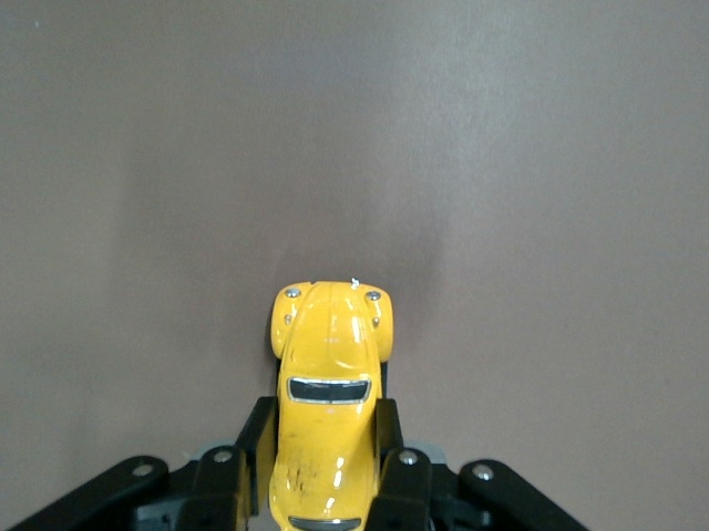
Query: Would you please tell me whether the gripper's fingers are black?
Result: Yes, they are black.
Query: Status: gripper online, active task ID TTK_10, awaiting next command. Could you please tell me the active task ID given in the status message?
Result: The active task ID is TTK_10.
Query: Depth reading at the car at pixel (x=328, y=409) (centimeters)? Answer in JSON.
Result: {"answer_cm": 14.5}
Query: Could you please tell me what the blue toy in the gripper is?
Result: The toy in the gripper is actually yellow, and it is a toy car.
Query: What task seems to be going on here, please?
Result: Gripping a toy car
